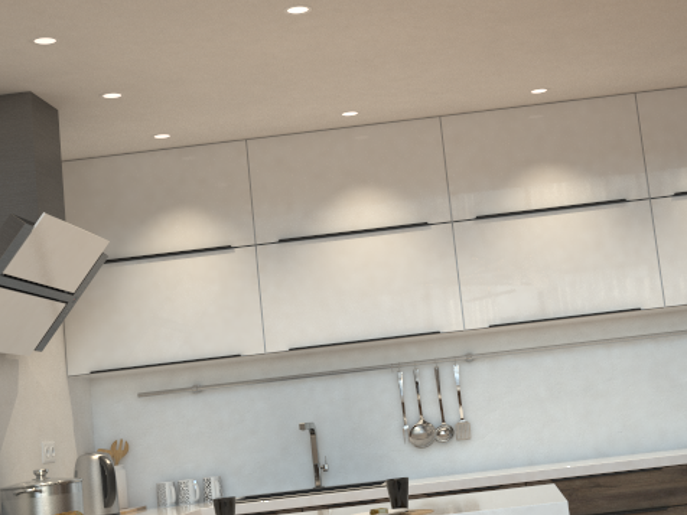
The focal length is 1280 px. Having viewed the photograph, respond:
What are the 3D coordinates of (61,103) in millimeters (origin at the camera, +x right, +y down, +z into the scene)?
(-1040, -574, 4821)

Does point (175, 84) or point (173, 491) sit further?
point (173, 491)

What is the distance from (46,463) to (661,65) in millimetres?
2956

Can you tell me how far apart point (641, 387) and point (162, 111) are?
2.41m

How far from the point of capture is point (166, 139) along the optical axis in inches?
218

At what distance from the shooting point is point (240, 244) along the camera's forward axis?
5.62 metres

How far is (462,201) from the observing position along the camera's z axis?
218 inches

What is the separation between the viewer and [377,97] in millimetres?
5165

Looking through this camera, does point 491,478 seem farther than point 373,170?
No

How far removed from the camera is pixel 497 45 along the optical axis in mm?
4587

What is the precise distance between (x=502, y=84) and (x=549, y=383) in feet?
4.63

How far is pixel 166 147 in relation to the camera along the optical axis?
570cm

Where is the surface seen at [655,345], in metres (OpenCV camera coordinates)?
(1.40, 0.40, 5.66)

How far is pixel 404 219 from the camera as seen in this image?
555 cm

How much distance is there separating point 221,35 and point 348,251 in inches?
62.8

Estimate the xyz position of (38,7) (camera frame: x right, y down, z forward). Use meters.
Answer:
(-0.88, -0.73, 3.78)

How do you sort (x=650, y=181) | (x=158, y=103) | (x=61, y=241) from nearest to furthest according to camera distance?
(x=61, y=241) → (x=158, y=103) → (x=650, y=181)

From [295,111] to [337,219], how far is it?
56cm

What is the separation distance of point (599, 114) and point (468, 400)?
1.40 m

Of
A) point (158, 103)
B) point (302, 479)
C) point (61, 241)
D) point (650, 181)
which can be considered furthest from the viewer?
point (302, 479)

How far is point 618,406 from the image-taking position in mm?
5655

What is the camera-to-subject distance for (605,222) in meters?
5.44

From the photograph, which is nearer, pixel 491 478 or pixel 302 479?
pixel 491 478
